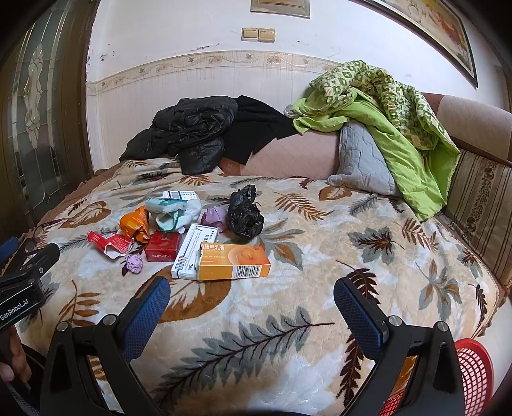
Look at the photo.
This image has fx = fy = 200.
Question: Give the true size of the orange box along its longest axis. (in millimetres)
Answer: 100 mm

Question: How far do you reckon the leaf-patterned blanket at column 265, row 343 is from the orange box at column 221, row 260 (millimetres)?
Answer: 126 mm

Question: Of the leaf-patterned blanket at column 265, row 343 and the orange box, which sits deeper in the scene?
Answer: The orange box

